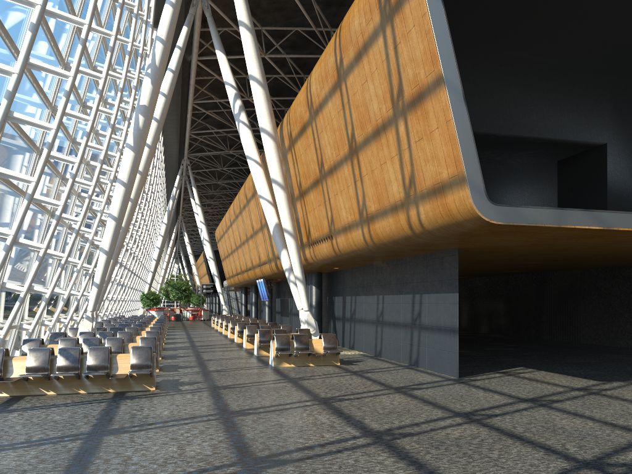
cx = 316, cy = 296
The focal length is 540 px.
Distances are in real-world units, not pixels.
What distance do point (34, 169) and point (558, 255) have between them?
13.6 meters

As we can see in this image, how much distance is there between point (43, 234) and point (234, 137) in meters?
38.4

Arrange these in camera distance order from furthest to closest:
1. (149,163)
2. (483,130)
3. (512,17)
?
1. (149,163)
2. (483,130)
3. (512,17)

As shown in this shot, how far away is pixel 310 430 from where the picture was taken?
7512mm

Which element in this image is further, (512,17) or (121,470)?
(512,17)

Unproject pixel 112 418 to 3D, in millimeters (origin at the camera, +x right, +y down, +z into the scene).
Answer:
(-3113, 1863, 8304)

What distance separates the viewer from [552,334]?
2520 cm

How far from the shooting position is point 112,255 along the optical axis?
699 inches

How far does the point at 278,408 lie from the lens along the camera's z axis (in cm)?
908

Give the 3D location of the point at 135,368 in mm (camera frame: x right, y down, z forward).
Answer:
(-3608, 1440, 10874)

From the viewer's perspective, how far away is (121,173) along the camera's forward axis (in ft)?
56.5

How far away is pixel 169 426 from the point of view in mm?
7731

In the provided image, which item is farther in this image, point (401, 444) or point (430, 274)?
point (430, 274)

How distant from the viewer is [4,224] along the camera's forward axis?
1228 centimetres

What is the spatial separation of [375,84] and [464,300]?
23.7 meters

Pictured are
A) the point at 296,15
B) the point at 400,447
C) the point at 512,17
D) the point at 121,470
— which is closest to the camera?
the point at 121,470

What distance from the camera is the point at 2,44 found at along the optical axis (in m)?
9.70

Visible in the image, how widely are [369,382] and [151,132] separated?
13.9 metres

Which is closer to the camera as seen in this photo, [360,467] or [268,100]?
[360,467]

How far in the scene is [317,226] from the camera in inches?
676

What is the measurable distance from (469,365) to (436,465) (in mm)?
9714

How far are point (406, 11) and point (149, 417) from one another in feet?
25.7

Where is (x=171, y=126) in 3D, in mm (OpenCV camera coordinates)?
(-10162, -11883, 38205)
